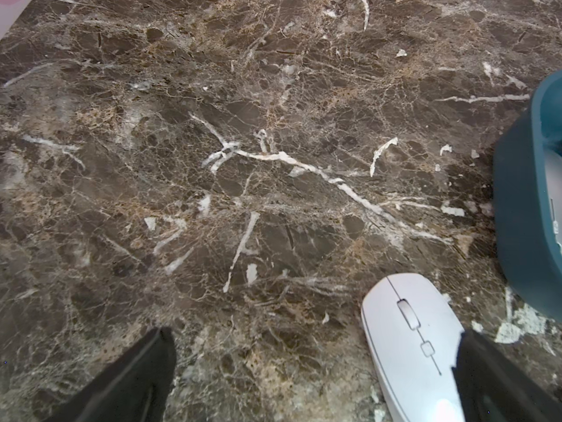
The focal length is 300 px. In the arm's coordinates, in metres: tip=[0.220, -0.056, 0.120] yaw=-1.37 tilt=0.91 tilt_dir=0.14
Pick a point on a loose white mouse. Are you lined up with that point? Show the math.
Loose white mouse: pixel (407, 347)
Where the gripper would land, going straight down: (300, 333)
Error right in the picture ≈ 0.060 m
Error up in the picture ≈ -0.006 m
Picture right, in the arm's axes = (cos(yaw), sin(yaw)) = (cos(-1.37), sin(-1.37)) = (0.199, -0.980)
Picture up, in the arm's axes = (-sin(yaw), cos(yaw)) = (0.980, 0.199)
Move = error right × picture right + error up × picture up = 0.060 × (0.199, -0.980) + (-0.006) × (0.980, 0.199) = (0.006, -0.060) m
New position = tip + move = (0.220, -0.056) + (0.006, -0.060) = (0.226, -0.116) m
Length of the move = √(0.006² + (-0.060)²) = 0.060 m
Lined up (within 0.02 m)? 0.060 ≥ 0.02, so no
